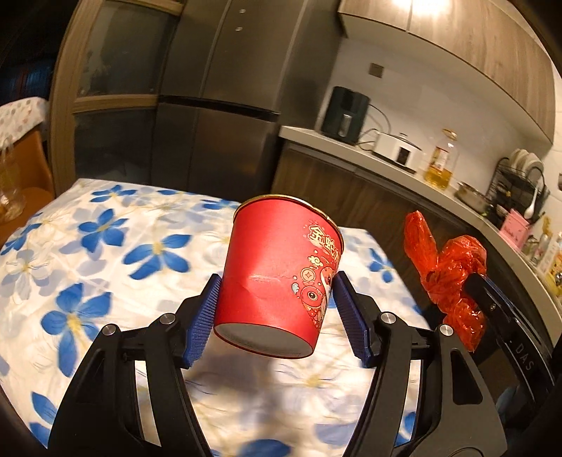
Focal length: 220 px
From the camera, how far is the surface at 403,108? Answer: about 1034 mm
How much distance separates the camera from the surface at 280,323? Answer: about 86 mm
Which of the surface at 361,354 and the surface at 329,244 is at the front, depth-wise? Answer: the surface at 361,354
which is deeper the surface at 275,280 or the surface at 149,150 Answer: the surface at 149,150
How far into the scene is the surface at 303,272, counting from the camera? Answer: about 105 mm
